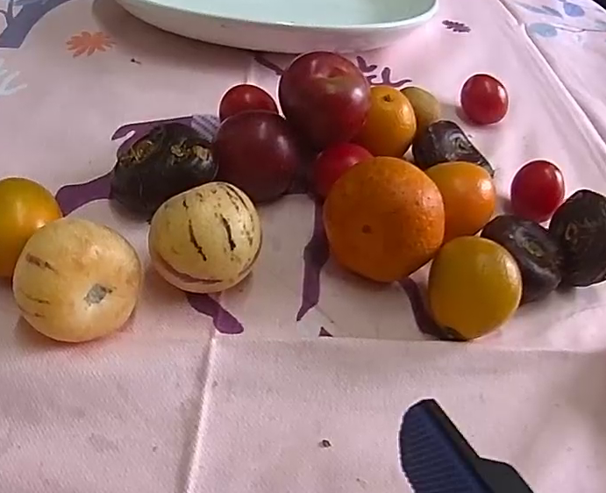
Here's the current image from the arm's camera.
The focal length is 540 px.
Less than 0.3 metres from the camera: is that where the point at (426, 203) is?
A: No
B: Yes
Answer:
B
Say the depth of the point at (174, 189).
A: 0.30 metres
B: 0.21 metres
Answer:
B
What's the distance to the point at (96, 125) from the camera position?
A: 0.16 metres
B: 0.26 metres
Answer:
B
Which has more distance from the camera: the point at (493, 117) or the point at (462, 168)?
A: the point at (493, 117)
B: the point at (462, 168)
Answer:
A
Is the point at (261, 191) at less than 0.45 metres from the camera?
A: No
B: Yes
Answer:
B
